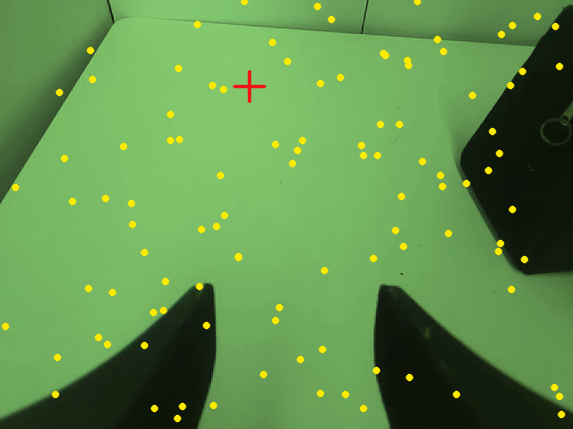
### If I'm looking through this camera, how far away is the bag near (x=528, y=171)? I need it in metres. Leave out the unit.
0.384

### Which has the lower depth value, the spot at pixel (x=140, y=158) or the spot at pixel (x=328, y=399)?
spot at pixel (x=328, y=399)

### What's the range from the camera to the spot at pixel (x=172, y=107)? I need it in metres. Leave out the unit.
0.546

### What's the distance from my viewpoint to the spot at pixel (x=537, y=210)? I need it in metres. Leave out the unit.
0.376

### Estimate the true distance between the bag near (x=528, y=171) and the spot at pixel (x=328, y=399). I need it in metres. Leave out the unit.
0.255

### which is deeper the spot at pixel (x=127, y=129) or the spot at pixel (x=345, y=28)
spot at pixel (x=345, y=28)

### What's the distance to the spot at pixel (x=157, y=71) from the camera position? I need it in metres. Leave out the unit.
0.597

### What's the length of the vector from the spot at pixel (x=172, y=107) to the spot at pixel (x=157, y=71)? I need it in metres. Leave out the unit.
0.084

